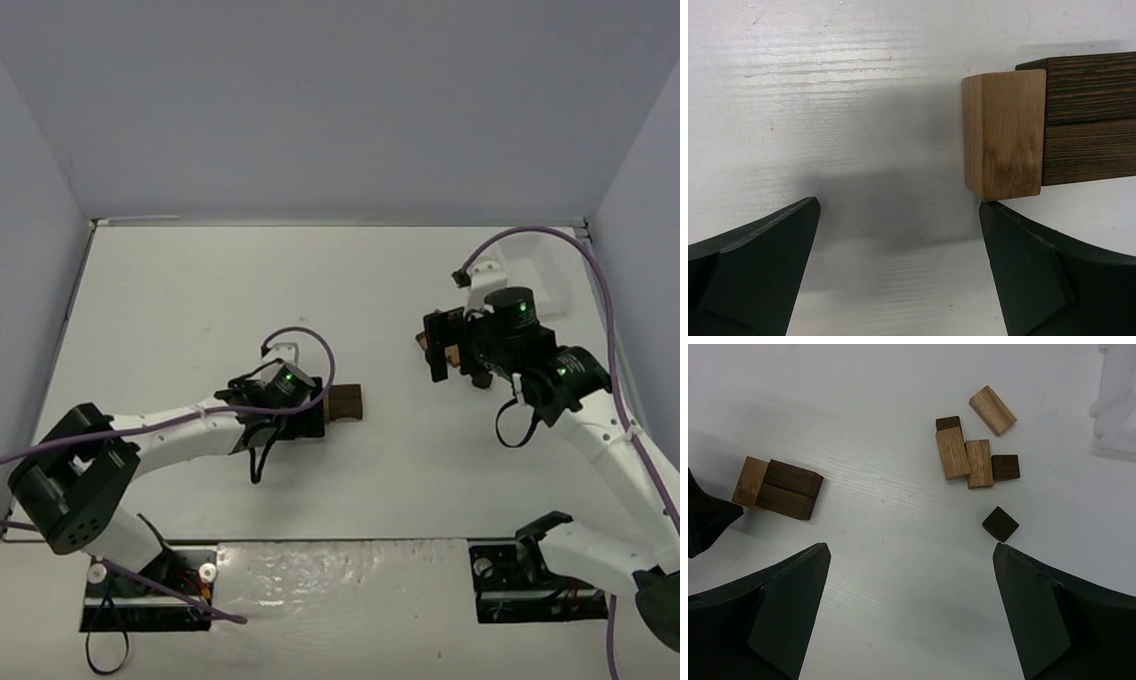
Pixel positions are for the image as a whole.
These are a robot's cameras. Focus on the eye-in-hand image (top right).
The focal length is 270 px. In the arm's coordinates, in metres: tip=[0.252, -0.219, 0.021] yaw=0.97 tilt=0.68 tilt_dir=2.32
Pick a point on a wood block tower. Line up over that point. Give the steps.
Wood block tower: pixel (1066, 133)
Where the gripper would land: (897, 200)
Error right in the image ≈ 0.074 m
Error up in the image ≈ 0.040 m
Image right, in the arm's axes = (cos(yaw), sin(yaw)) = (cos(0.97), sin(0.97)) = (0.565, 0.825)
Image up, in the arm's axes = (-sin(yaw), cos(yaw)) = (-0.825, 0.565)
Move = error right × image right + error up × image up = 0.074 × (0.565, 0.825) + 0.040 × (-0.825, 0.565) = (0.009, 0.084) m
Goal = tip + move = (0.252, -0.219) + (0.009, 0.084) = (0.261, -0.135) m
Length of the move = √(0.009² + 0.084²) = 0.084 m
Lined up before moving (within 0.02 m)? 0.084 ≥ 0.02, so no
